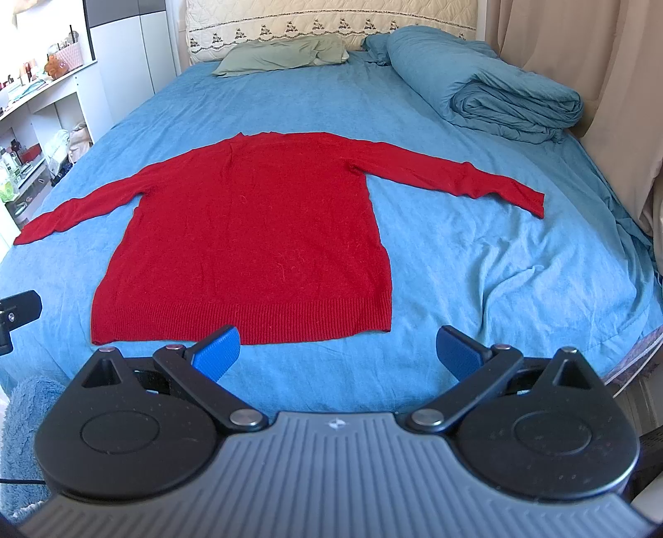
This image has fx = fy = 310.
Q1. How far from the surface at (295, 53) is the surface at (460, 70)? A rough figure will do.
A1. distance from the surface at (460, 70) to the surface at (295, 53) is roughly 96 cm

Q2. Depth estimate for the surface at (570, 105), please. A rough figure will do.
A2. The distance from the camera to the surface at (570, 105) is 65 cm.

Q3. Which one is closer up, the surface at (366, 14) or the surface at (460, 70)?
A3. Measured from the camera, the closer of the surface at (366, 14) and the surface at (460, 70) is the surface at (460, 70).

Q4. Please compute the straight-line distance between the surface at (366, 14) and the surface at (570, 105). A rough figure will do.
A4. Going straight from the surface at (366, 14) to the surface at (570, 105) covers 130 cm.

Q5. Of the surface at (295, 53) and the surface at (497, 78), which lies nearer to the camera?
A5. Checking the surface at (295, 53) against the surface at (497, 78), the one with less depth is the surface at (497, 78).

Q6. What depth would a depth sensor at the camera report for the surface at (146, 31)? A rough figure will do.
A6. The distance from the camera to the surface at (146, 31) comes out to 114 cm.

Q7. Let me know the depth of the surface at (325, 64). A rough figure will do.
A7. The surface at (325, 64) lies at roughly 129 cm from the camera.

